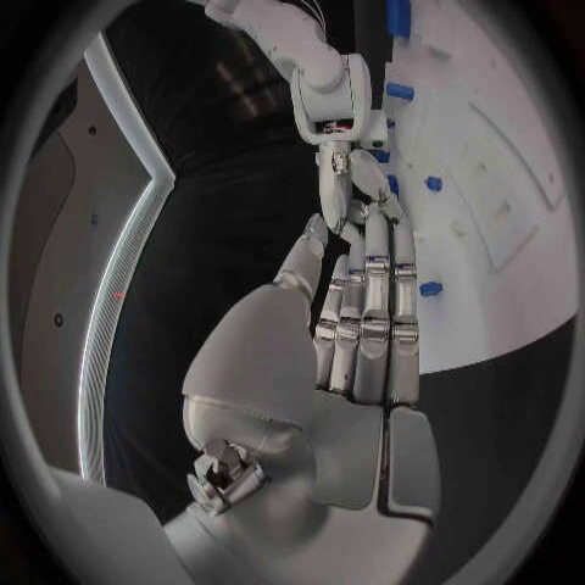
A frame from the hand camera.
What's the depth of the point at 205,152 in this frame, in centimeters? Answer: 114.6 centimeters
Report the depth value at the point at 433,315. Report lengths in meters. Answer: 0.159 meters
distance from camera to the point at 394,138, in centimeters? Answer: 19.4 centimeters
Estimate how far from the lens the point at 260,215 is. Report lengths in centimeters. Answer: 92.7 centimeters
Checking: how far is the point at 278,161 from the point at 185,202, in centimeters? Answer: 77.2 centimeters
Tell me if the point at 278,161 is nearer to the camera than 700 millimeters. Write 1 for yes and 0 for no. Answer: 0
